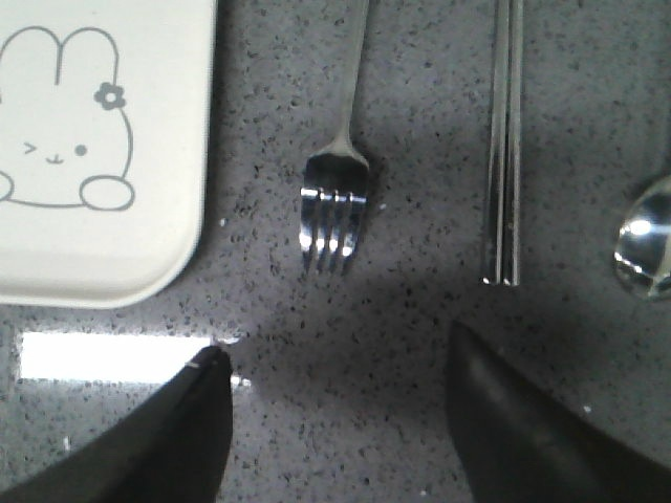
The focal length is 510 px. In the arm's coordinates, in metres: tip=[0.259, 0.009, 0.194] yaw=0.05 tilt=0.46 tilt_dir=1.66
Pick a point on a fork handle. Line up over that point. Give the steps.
Fork handle: pixel (354, 42)
Where the gripper would land: (347, 345)
Error right in the picture ≈ 0.006 m
Error up in the picture ≈ 0.119 m
Picture right, in the arm's axes = (cos(yaw), sin(yaw)) = (cos(0.05), sin(0.05)) = (0.999, 0.050)
Picture up, in the arm's axes = (-sin(yaw), cos(yaw)) = (-0.050, 0.999)
Move = error right × picture right + error up × picture up = 0.006 × (0.999, 0.050) + 0.119 × (-0.050, 0.999) = (0.000, 0.119) m
New position = tip + move = (0.259, 0.009) + (0.000, 0.119) = (0.259, 0.128) m
Length of the move = √(0.000² + 0.119²) = 0.119 m
Lined up before moving (within 0.02 m)? 0.119 ≥ 0.02, so no
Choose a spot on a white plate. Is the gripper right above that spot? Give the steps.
White plate: pixel (106, 79)
Where the gripper would land: (347, 345)
Error right in the picture ≈ -0.091 m
Error up in the picture ≈ 0.104 m
Picture right, in the arm's axes = (cos(yaw), sin(yaw)) = (cos(0.05), sin(0.05)) = (0.999, 0.050)
Picture up, in the arm's axes = (-sin(yaw), cos(yaw)) = (-0.050, 0.999)
Move = error right × picture right + error up × picture up = -0.091 × (0.999, 0.050) + 0.104 × (-0.050, 0.999) = (-0.096, 0.099) m
New position = tip + move = (0.259, 0.009) + (-0.096, 0.099) = (0.163, 0.108) m
Length of the move = √((-0.096)² + 0.099²) = 0.138 m
Lined up (within 0.02 m)? 0.138 ≥ 0.02, so no
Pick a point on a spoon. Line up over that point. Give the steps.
Spoon: pixel (642, 254)
Where the gripper would land: (347, 345)
Error right in the picture ≈ 0.113 m
Error up in the picture ≈ 0.032 m
Picture right, in the arm's axes = (cos(yaw), sin(yaw)) = (cos(0.05), sin(0.05)) = (0.999, 0.050)
Picture up, in the arm's axes = (-sin(yaw), cos(yaw)) = (-0.050, 0.999)
Move = error right × picture right + error up × picture up = 0.113 × (0.999, 0.050) + 0.032 × (-0.050, 0.999) = (0.111, 0.038) m
New position = tip + move = (0.259, 0.009) + (0.111, 0.038) = (0.370, 0.047) m
Length of the move = √(0.111² + 0.038²) = 0.117 m
Lined up before moving (within 0.02 m)? 0.117 ≥ 0.02, so no
